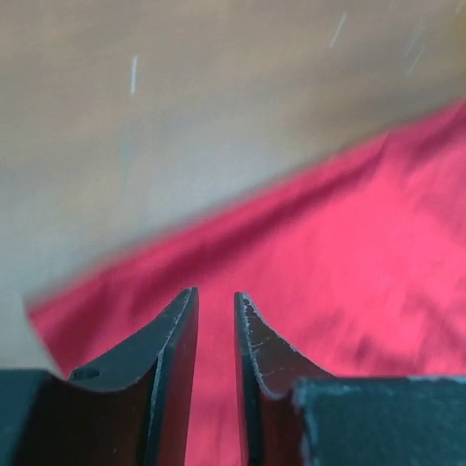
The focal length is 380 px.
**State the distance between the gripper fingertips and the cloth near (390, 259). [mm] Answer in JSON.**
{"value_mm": 234}

